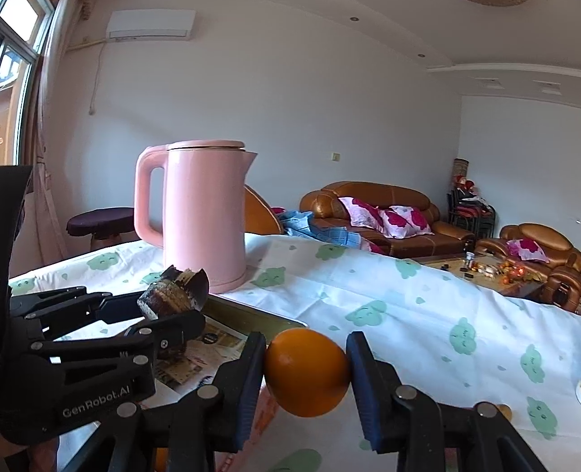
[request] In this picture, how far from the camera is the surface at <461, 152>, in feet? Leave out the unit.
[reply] 12.8
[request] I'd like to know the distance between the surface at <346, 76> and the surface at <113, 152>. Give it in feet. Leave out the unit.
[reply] 8.4
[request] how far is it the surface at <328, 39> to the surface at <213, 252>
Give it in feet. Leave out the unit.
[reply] 10.5
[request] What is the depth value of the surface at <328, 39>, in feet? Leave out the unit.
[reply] 8.4
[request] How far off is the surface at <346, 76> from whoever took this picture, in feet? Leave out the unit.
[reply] 9.1
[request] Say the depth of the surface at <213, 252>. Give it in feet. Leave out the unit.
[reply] 1.3
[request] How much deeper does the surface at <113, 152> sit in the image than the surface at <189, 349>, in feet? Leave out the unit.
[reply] 5.5
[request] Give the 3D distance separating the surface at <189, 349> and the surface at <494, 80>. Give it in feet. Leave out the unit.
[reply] 14.9
